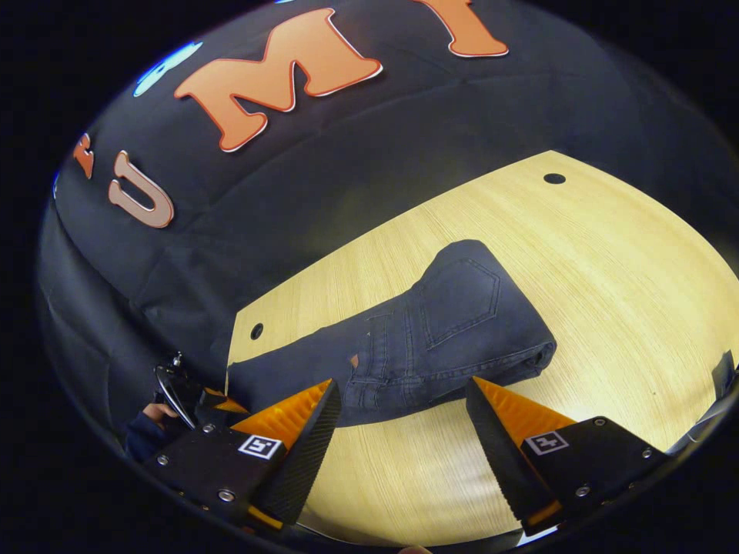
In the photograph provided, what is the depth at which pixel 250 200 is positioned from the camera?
48.4 centimetres

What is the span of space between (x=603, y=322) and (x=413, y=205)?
49.2 centimetres

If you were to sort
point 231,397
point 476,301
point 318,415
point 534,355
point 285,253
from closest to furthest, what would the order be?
1. point 318,415
2. point 534,355
3. point 476,301
4. point 231,397
5. point 285,253

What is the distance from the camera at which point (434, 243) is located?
1.509ft

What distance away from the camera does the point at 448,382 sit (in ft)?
0.794

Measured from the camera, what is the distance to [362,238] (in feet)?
1.998

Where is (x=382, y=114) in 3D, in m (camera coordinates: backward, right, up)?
(-0.376, 0.013, 0.354)

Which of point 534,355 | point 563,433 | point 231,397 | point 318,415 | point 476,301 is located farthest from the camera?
point 231,397

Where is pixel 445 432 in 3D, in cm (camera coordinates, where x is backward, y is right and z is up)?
(-23.7, 8.7, -21.9)

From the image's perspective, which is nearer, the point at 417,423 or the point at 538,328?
the point at 538,328

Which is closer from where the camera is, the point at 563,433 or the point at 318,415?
the point at 563,433

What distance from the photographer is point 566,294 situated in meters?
0.255

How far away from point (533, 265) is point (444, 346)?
0.665 ft

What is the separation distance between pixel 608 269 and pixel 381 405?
0.387 m

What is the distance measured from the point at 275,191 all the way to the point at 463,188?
17.12 inches

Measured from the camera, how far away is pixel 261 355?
1.648 ft

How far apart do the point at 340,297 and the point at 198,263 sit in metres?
0.467

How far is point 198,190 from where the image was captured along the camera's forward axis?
42.9 centimetres

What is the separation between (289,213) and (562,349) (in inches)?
23.03

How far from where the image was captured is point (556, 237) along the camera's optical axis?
31.5 centimetres

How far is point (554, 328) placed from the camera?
240mm

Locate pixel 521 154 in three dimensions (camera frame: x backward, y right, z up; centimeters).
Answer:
(-47.5, 38.0, 36.9)

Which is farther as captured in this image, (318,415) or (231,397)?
(231,397)
